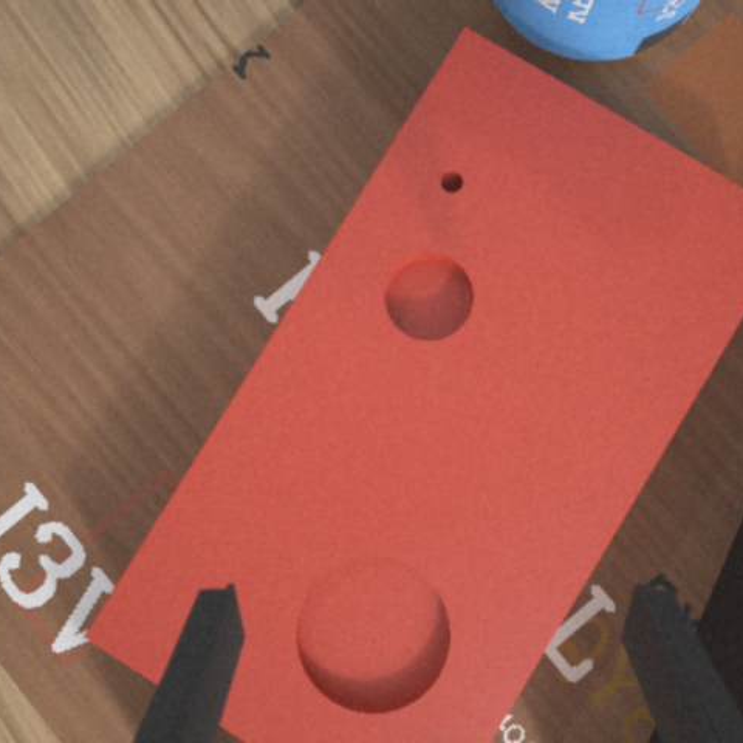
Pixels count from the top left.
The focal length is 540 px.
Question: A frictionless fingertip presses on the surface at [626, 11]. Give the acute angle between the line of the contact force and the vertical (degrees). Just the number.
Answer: 90

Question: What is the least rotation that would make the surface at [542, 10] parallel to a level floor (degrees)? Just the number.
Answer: 90

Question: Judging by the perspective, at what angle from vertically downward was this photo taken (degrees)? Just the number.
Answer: 5

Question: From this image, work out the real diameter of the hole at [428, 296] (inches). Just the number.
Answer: 1

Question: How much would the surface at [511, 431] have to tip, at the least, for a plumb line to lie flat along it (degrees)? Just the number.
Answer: 90

